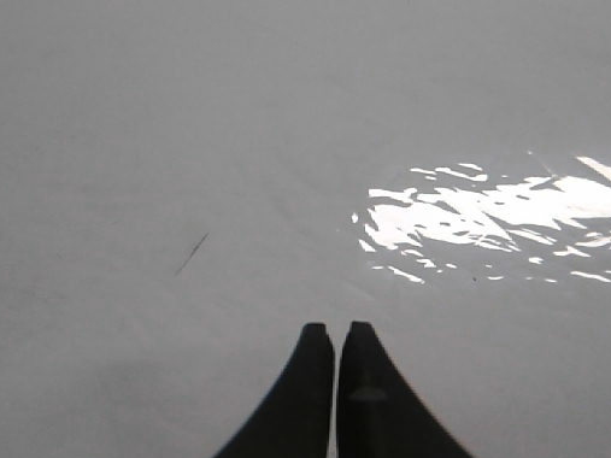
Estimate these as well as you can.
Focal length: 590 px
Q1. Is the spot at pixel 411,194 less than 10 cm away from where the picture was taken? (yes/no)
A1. no

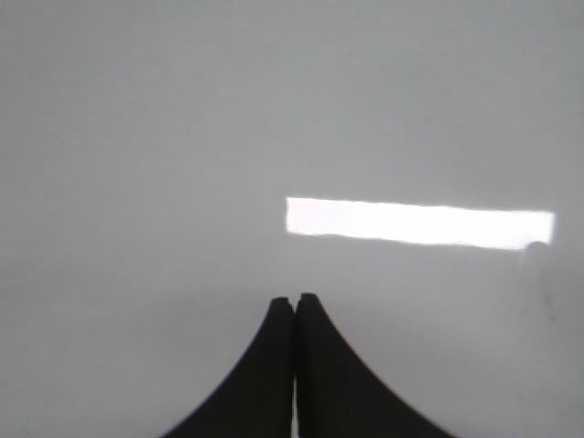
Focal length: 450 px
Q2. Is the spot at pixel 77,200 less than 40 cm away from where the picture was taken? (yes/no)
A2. yes

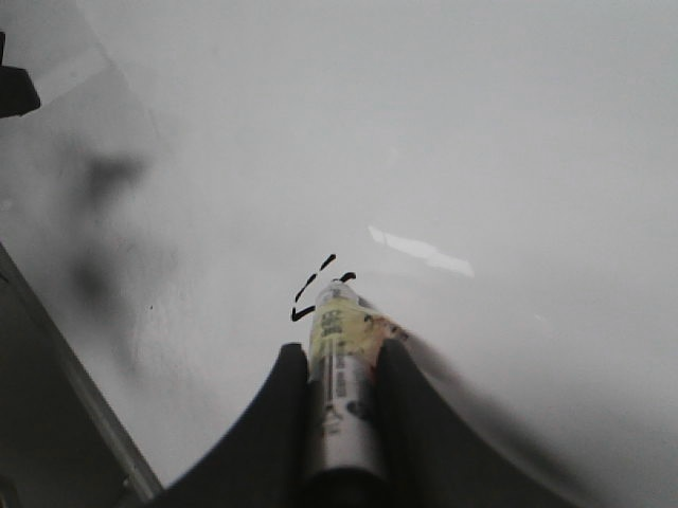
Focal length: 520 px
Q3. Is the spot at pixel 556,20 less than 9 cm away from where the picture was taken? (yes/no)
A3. no

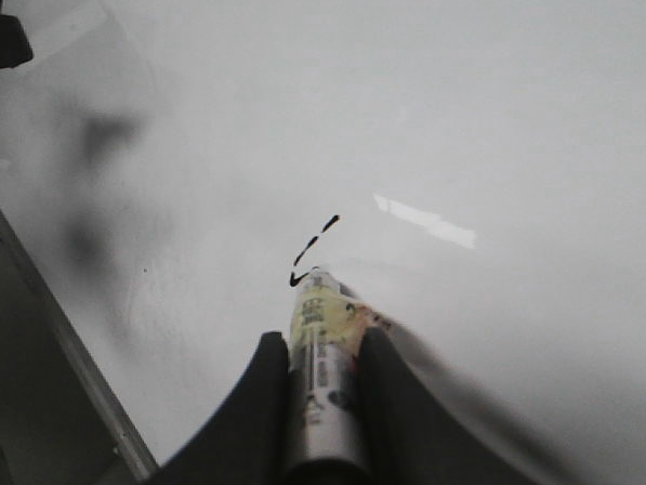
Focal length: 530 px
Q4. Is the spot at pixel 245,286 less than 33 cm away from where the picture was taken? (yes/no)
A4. yes

